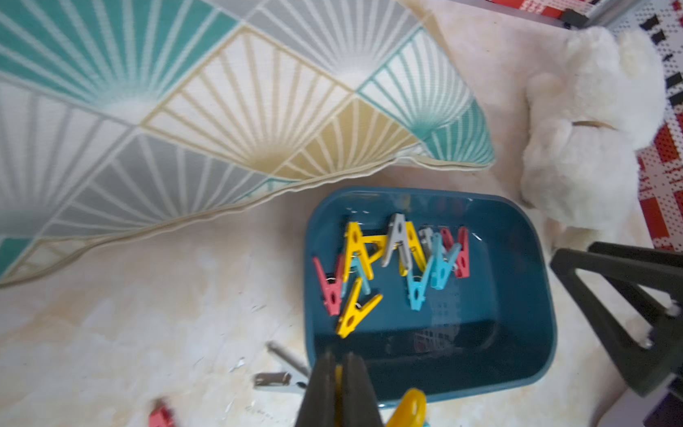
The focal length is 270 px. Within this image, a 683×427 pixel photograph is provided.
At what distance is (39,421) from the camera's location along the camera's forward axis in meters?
0.193

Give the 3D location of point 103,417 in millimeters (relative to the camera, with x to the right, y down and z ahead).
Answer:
(-183, 146, 203)

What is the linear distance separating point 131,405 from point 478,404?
328 millimetres

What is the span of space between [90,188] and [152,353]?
15.1 cm

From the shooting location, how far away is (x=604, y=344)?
0.166 metres

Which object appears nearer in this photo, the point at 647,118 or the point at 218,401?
the point at 218,401

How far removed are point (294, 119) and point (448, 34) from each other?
0.383 metres

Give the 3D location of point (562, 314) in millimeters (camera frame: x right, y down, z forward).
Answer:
(284, 122, 357)

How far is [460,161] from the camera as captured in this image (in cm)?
25.6

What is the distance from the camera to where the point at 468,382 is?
24.5 centimetres

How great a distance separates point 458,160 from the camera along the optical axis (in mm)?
254

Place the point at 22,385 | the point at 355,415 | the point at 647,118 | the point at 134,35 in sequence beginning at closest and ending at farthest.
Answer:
1. the point at 355,415
2. the point at 134,35
3. the point at 22,385
4. the point at 647,118

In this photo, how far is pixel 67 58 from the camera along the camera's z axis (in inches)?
4.76

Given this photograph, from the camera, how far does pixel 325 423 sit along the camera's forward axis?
0.064 metres

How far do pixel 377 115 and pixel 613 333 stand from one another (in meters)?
0.189

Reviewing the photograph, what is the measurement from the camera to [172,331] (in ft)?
0.756

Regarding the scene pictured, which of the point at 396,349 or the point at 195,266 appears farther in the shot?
the point at 396,349

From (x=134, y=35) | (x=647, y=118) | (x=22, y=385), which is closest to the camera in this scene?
(x=134, y=35)

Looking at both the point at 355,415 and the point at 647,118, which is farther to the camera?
the point at 647,118

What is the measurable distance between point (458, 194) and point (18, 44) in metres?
0.299

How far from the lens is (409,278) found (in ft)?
0.958

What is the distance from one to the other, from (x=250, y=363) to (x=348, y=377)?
199 millimetres

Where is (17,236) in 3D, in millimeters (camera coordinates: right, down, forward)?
(-162, 11, 132)
